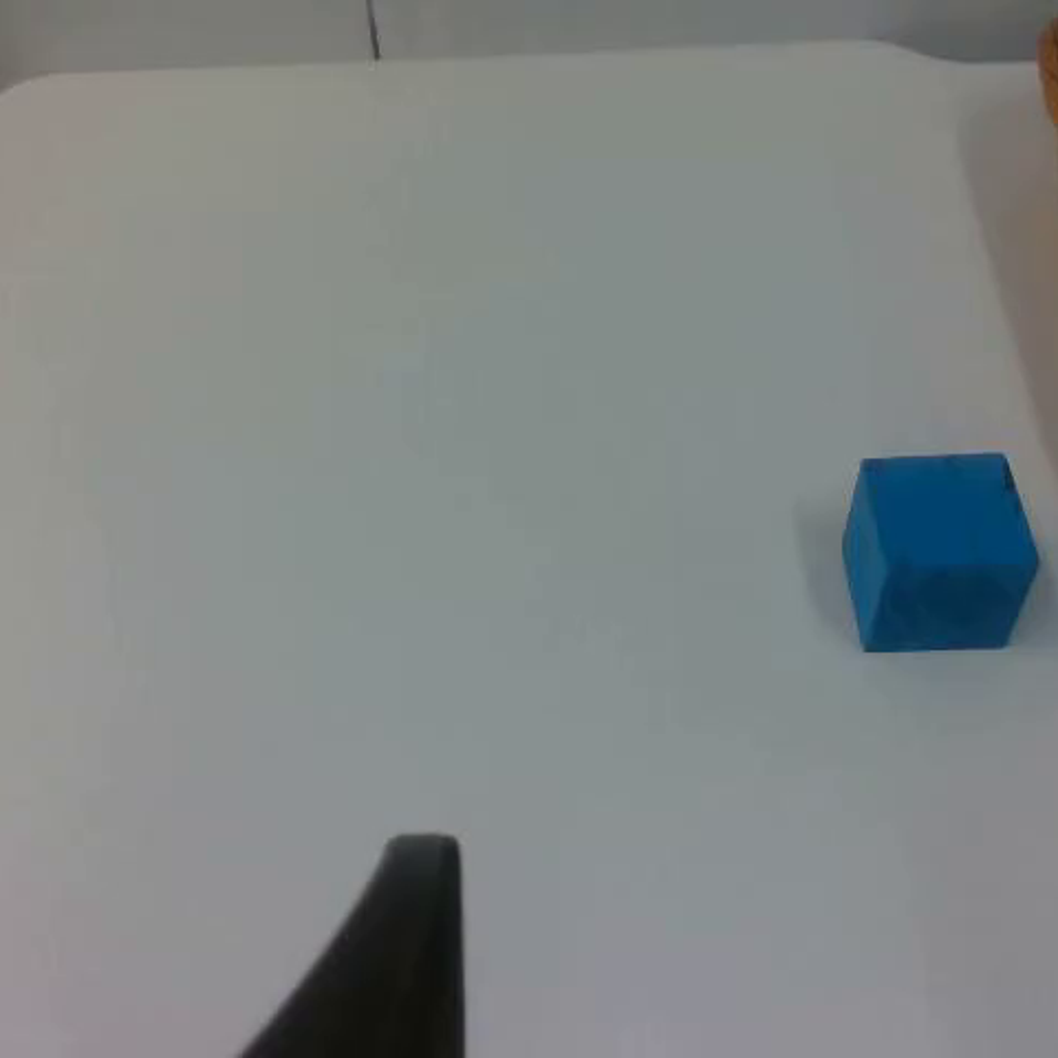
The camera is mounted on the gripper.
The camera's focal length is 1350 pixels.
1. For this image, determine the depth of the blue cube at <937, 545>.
446 millimetres.
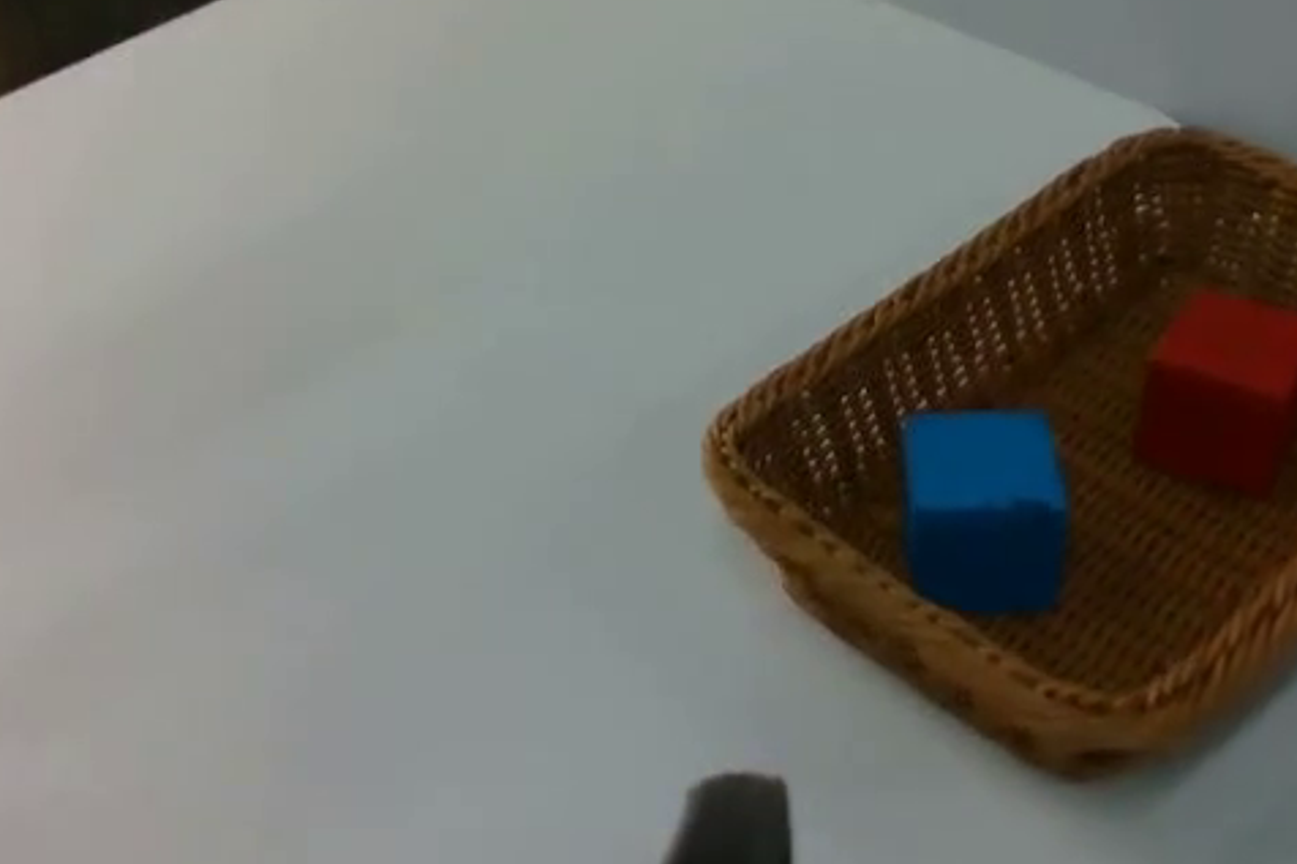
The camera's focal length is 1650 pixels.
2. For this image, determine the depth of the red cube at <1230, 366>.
589 millimetres.
